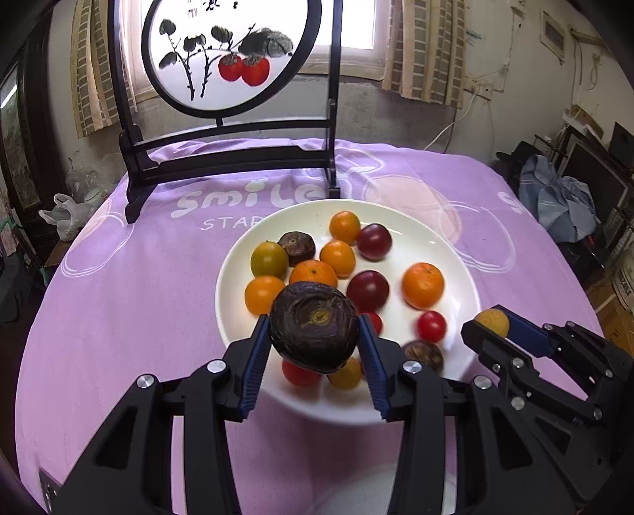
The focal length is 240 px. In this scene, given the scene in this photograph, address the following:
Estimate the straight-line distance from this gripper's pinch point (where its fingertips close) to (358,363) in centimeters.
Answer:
6.8

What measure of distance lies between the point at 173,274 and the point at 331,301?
0.711ft

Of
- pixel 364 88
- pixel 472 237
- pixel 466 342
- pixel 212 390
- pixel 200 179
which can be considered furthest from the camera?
pixel 364 88

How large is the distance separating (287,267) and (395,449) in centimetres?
19.2

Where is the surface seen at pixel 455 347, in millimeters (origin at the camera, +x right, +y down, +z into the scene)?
(129, 79, 184)

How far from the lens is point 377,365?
80mm

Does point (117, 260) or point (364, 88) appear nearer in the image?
point (117, 260)

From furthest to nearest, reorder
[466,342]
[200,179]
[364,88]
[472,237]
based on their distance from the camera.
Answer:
[364,88]
[200,179]
[472,237]
[466,342]

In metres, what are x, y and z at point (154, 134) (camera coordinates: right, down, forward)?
(-0.700, -0.553, 0.797)

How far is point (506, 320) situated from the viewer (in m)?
0.117

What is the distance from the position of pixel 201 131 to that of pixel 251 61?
13.4 cm

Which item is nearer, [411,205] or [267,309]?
[267,309]

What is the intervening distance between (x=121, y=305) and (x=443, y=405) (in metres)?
0.306

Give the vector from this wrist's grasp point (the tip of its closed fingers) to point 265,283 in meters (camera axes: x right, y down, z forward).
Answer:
(-0.040, -0.015, 0.069)

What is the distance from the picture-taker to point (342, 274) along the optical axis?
238mm

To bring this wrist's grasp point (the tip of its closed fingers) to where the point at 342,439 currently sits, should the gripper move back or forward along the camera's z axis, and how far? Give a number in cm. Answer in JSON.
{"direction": "forward", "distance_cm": 2.0}

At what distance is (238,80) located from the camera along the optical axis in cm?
25.1

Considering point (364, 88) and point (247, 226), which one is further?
point (364, 88)

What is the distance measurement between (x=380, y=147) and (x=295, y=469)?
0.548 meters

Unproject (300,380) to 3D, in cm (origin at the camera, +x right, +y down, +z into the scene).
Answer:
(-0.9, 8.6, 15.9)

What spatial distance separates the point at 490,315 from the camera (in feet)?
0.397

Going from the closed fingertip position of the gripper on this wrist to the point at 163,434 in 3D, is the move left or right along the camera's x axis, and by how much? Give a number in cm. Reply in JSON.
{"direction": "left", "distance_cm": 4.9}

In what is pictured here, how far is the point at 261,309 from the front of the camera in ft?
0.639

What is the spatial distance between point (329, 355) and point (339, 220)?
190 mm

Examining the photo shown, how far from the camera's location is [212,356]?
7.59 inches

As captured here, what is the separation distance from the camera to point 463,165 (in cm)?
45.0

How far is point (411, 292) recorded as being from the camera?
214 mm
